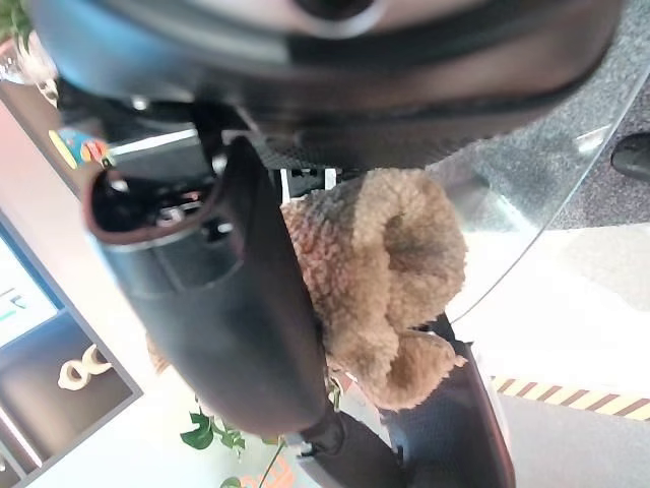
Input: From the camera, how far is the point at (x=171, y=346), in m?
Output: 0.068 m
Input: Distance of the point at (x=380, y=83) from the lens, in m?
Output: 0.048 m
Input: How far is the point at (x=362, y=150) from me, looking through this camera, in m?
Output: 0.067 m
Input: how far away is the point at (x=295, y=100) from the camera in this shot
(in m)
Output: 0.051 m
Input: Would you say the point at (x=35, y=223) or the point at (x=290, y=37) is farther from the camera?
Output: the point at (x=35, y=223)
